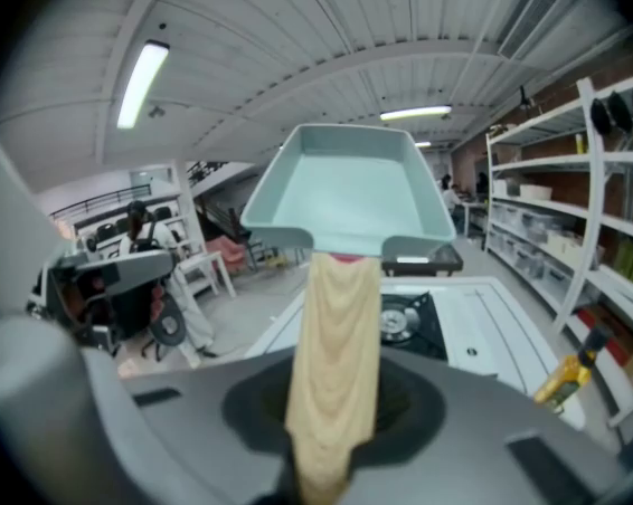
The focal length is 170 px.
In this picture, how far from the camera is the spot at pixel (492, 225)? Depth: 1.96 m.
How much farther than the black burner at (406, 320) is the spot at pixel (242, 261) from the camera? The spot at pixel (242, 261) sits 3.18 m further back.
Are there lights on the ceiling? Yes, there are.
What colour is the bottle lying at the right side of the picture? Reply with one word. Yellow
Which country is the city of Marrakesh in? Morocco
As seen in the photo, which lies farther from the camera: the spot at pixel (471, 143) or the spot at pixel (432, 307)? The spot at pixel (471, 143), it's more distant.
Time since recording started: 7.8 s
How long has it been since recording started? It has been 7.8 seconds since recording started.
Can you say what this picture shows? A wide-angle view of a workshop-like room, with a pale blue-green scoop-shaped object on a wooden-looking piece held up in front of a white table with a burner, and shelves along the right side.
